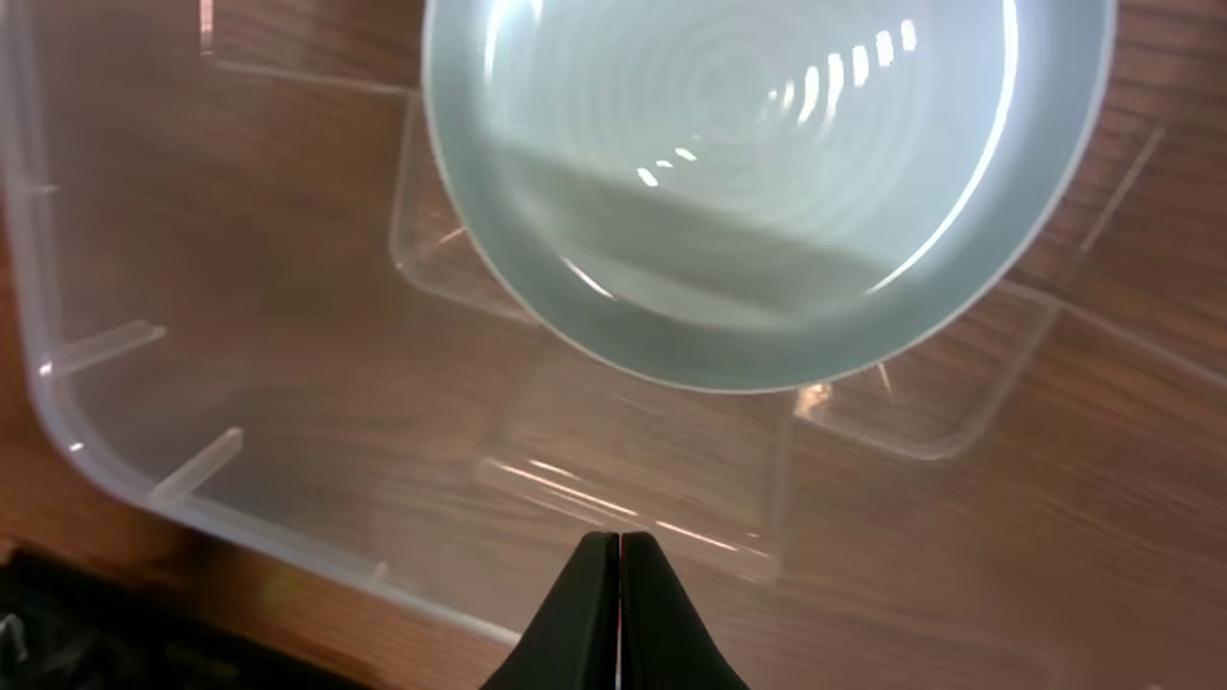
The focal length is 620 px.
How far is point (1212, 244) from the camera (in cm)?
20.2
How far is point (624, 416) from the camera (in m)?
0.271
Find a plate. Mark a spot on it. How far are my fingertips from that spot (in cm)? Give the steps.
Where the fingertips would meet: pixel (606, 571), depth ~ 9.5 cm
Plate: pixel (756, 179), depth ~ 20.6 cm
Ahead = object depth - fingertip depth = 20.6 - 9.5 = 11.1 cm
Right of the fingertips ~ 4.9 cm
Down from the fingertips ~ -8.9 cm
Straight-line distance = sqrt(ahead**2 + right**2 + down**2) = sqrt(11.1**2 + 4.9**2 + (-8.9)**2) = 15.0 cm
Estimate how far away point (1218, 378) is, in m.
0.217
